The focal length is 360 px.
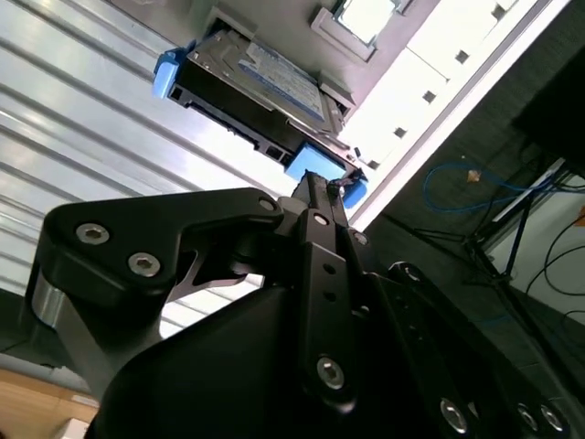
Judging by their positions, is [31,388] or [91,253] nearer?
[91,253]

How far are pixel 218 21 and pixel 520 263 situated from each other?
1420 mm

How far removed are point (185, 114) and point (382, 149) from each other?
188mm

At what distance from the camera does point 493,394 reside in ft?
0.274

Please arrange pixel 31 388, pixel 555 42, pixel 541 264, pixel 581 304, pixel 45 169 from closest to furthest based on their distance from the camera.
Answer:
pixel 45 169 → pixel 31 388 → pixel 555 42 → pixel 541 264 → pixel 581 304

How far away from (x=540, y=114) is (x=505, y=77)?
6.68 inches

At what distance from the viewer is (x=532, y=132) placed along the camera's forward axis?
111.9 cm

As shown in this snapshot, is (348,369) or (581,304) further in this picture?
(581,304)

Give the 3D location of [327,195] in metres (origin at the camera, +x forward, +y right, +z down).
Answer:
(0.148, 0.015, -0.009)

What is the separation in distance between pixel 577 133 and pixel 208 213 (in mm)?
1173

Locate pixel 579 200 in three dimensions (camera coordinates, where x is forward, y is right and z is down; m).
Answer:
(1.171, 0.942, -0.055)

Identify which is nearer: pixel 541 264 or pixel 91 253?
pixel 91 253

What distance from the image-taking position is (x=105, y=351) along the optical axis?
0.218 feet

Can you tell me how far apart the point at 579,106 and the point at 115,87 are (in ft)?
3.819

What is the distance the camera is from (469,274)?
4.765 ft

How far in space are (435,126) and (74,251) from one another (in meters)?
0.334

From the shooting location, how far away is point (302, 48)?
0.292 meters

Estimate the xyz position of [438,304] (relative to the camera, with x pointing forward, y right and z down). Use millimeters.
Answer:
(108, 44, 26)

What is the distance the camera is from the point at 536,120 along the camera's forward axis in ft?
3.646

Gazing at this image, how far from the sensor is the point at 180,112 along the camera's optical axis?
32.9cm

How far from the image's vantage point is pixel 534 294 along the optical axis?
1398 millimetres

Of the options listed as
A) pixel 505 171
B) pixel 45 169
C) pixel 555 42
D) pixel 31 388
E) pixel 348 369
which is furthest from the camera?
pixel 505 171

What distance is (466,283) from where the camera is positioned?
4.815 feet
